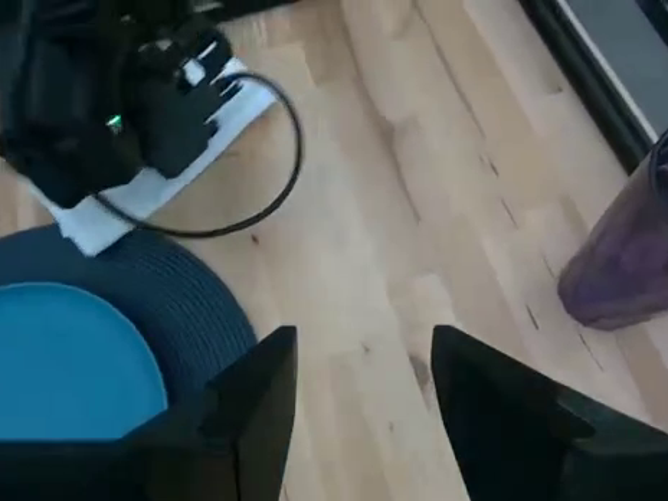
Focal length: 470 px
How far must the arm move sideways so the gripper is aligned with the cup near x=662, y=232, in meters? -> Close to 0.160 meters right.
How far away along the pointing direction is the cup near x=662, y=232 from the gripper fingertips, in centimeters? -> About 12.6 centimeters, forward only.
